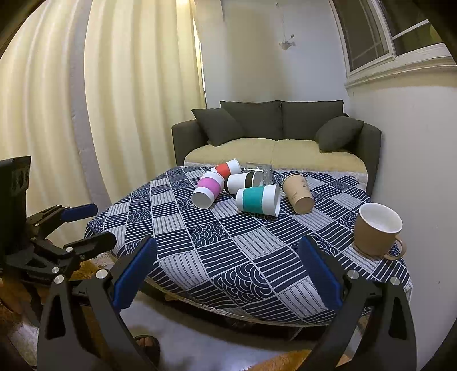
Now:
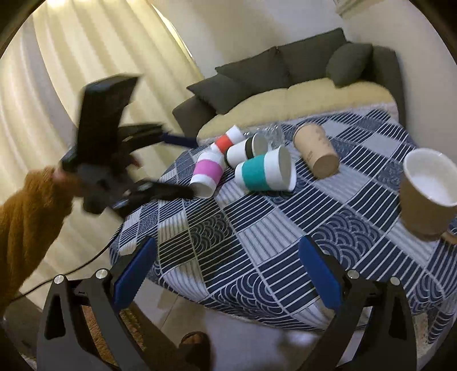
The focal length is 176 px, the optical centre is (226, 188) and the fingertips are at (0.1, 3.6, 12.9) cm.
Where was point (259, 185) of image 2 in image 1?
[254, 207]
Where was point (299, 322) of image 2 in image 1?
[280, 305]
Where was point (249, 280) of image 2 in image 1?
[246, 268]
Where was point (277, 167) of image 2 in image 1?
[273, 198]
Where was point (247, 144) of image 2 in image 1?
[247, 176]
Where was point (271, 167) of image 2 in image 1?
[268, 197]
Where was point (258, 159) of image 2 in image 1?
[258, 189]
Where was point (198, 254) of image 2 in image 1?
[197, 248]
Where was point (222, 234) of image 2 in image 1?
[219, 236]
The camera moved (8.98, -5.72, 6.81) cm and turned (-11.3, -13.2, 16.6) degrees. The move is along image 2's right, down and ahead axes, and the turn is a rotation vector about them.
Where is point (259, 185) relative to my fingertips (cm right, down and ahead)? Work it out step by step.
Same point in image 1: (254, 207)
Lens distortion: small
Corrected for the turn = (254, 207) rotated by (11.3, 13.2, -16.6) degrees = (297, 157)
Shift in x = 297 − 259 = 38 px
Pixels from centre = 297 − 226 = 71 px
Depth = (focal length × move right − pixels from centre × move ahead) ÷ shift = (176 × 8.98 − 71 × 6.81) ÷ 38 = (1580.48 − 483.51) ÷ 38 = 1096.97 ÷ 38 = 28.9 cm
Right of the camera = (x − centre x) × depth ÷ focal length = (259 − 226) × 28.9 ÷ 176 = 5.4 cm
Down from the camera = (y − centre y) × depth ÷ focal length = (185 − 188) × 28.9 ÷ 176 = -0.5 cm
From the fingertips = (right, down, depth) − fingertips = (5.4, -0.5, 28.9) − (0.1, 3.6, 12.9) = (5.3, -4.1, 16.0) cm
Between the fingers? no
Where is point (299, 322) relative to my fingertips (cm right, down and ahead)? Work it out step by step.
Same point in image 1: (280, 305)
Lens distortion: too large to triangulate
Depth by eye ≈ 14.3 cm
Right of the camera ≈ 8.4 cm
Down from the camera ≈ 15.2 cm
From the fingertips = (right, down, depth) − fingertips = (8.4, 15.2, 14.3) − (0.1, 3.6, 12.9) = (8.3, 11.6, 1.4) cm
Between the fingers? no
